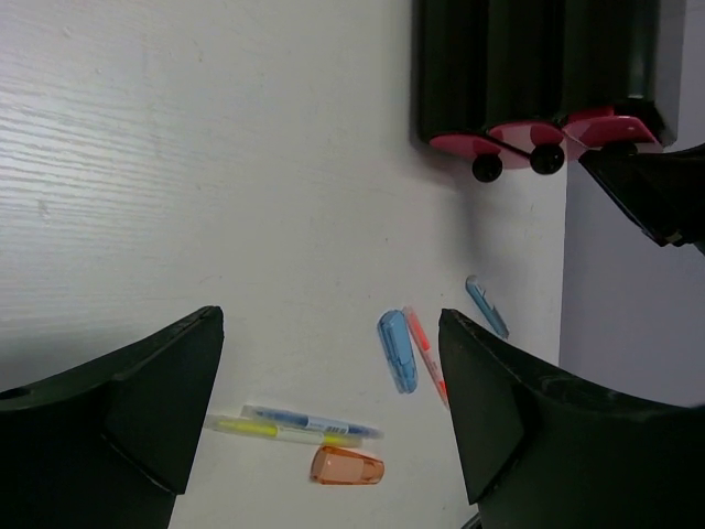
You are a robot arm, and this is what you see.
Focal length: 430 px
<question>Is the gap between the camera and the surface at (604,216) smaller than 200 cm?</question>
<answer>yep</answer>
<question>Which object lies further away from the lens, the surface at (217,261) or the surface at (397,509)?</question>
<answer>the surface at (397,509)</answer>
<question>Camera distance of the surface at (159,82)?</question>
<answer>about 23.1 cm</answer>
<question>From the camera's point of view, is the surface at (105,511) more than 5 cm away?</question>
<answer>yep</answer>
<question>Estimate the camera's range to the surface at (326,136).</question>
<answer>about 32.4 cm</answer>
<question>Let me know the depth of the surface at (555,166).</question>
<answer>about 40.8 cm</answer>
